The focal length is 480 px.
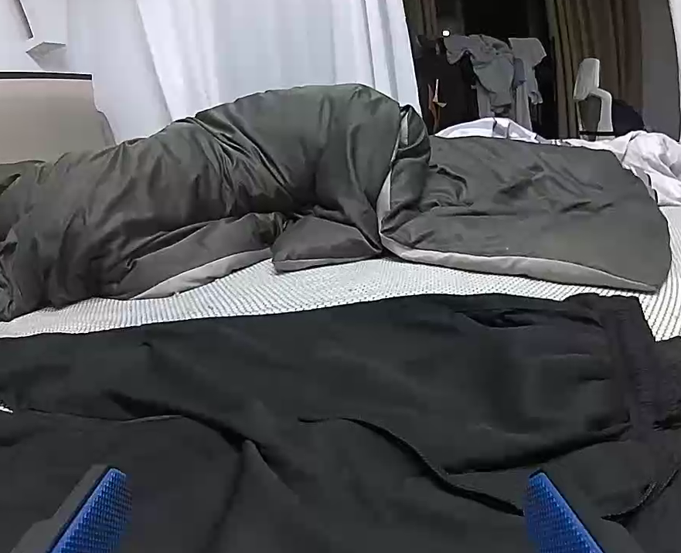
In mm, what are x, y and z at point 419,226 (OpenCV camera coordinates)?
(133, -86, 797)

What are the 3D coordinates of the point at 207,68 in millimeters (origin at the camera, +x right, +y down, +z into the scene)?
(-589, -964, 1963)

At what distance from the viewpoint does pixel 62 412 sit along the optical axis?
13.29 inches

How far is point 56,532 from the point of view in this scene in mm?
72

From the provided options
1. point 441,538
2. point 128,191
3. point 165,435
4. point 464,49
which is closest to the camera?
point 441,538

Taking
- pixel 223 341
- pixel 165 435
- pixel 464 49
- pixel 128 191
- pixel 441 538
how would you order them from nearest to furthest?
1. pixel 441 538
2. pixel 165 435
3. pixel 223 341
4. pixel 128 191
5. pixel 464 49

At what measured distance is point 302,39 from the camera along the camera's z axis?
6.244 feet

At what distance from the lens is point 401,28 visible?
65.85 inches

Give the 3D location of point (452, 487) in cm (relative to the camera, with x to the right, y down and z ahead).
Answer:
(6.0, 10.9, 22.6)

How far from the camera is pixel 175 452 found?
0.894 feet

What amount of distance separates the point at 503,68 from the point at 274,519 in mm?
3774

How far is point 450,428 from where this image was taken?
272 millimetres

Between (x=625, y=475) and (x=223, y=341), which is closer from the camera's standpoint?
(x=625, y=475)

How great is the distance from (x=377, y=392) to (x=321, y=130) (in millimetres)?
673

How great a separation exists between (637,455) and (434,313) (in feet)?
0.894

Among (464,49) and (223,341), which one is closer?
(223,341)

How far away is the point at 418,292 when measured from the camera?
0.637 m

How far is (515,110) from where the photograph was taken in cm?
333.9

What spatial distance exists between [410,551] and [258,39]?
2163 mm

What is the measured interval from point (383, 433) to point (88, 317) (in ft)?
2.034

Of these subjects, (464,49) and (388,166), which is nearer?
(388,166)

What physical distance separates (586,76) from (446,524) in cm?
300.1

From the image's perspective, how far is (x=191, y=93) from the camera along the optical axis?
6.436ft
